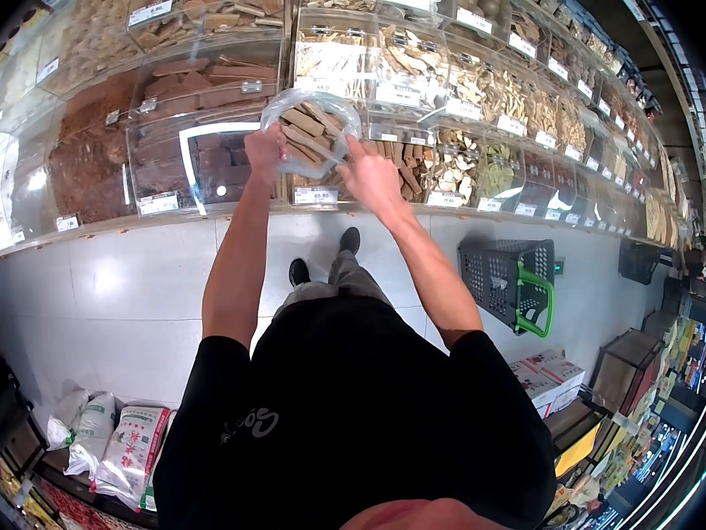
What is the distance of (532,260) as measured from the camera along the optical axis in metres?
1.350

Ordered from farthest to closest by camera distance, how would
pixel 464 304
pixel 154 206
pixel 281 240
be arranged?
1. pixel 281 240
2. pixel 154 206
3. pixel 464 304

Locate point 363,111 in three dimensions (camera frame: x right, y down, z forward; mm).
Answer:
(28, -362, 568)

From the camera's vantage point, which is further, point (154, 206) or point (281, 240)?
point (281, 240)

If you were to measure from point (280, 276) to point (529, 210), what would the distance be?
3.876 feet

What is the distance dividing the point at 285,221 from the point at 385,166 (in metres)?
1.001

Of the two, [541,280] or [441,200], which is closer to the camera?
[441,200]

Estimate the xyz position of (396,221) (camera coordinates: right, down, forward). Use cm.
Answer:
(6.5, -6.4, 39.8)

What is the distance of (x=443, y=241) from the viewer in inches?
63.92

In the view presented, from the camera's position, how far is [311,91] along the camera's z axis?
16.93 inches

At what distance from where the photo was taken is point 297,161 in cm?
47.7

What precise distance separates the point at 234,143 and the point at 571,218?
117.1 centimetres

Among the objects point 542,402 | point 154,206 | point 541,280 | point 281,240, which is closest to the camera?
point 154,206

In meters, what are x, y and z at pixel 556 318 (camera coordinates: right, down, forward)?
(2.115, 0.514, 2.191)

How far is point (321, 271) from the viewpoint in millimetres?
1432

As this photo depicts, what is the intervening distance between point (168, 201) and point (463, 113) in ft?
2.308

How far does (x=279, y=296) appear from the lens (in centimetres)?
138.6

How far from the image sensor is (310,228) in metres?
1.368

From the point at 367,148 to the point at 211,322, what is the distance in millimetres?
348

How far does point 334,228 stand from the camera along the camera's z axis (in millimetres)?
1419

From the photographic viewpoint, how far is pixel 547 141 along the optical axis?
2.003 feet

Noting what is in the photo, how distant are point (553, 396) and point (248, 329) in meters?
2.253

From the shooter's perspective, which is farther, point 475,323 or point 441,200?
point 441,200
